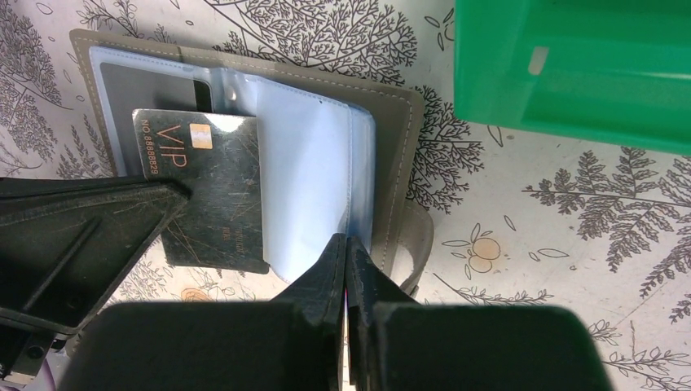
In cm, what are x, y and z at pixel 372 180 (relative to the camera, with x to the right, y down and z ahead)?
(0.9, -0.7, 13.2)

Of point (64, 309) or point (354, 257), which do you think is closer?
point (354, 257)

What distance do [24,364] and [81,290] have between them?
33mm

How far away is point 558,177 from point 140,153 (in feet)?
0.542

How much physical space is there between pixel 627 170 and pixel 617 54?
0.197 feet

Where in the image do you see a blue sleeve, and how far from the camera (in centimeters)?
[310,179], 14.2 centimeters

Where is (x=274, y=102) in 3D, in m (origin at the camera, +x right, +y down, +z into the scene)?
(-0.028, -0.037, 0.134)

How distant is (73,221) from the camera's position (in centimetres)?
14.9

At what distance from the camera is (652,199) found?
0.342ft

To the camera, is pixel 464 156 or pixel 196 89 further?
pixel 196 89

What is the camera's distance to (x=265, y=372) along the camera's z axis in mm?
30

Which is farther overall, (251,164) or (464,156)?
(251,164)

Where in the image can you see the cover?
(391, 163)

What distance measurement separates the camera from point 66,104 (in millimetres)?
201

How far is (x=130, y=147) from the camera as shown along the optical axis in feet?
0.535

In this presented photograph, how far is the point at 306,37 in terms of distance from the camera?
12.6 centimetres

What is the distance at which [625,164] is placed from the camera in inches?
4.05

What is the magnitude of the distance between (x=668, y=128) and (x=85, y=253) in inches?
8.01

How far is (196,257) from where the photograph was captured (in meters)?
0.181
